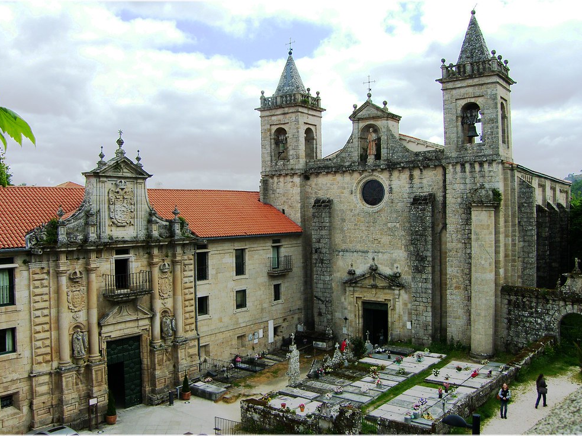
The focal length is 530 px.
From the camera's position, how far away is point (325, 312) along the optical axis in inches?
1419

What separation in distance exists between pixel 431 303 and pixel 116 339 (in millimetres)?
17754

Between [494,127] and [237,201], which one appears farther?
[237,201]

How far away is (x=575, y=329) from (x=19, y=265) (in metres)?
27.0

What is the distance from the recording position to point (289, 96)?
124ft

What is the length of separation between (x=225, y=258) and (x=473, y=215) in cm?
1429

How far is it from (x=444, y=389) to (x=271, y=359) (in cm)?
1227

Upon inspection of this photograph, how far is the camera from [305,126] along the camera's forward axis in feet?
125

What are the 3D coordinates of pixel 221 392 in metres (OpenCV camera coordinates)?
(-3.51, 8.85, 27.08)

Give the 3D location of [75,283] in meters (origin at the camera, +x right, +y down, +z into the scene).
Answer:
(-9.78, 2.95, 24.20)

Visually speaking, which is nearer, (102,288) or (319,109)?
(102,288)

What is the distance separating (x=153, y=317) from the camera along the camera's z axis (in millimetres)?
27340

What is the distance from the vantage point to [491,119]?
29.8 m

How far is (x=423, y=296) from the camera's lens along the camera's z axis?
31962mm

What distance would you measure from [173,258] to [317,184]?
12837mm

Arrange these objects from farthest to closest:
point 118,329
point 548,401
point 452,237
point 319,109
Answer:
point 319,109, point 452,237, point 118,329, point 548,401

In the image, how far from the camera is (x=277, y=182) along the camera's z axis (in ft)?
126

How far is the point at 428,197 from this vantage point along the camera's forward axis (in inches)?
1249

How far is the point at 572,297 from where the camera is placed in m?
27.5

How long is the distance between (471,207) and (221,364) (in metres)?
16.7

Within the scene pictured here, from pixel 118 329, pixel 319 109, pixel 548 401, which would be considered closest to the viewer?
pixel 548 401

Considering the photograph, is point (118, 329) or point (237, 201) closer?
point (118, 329)

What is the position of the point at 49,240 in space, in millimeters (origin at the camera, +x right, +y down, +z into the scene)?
(-10488, 977, 23151)
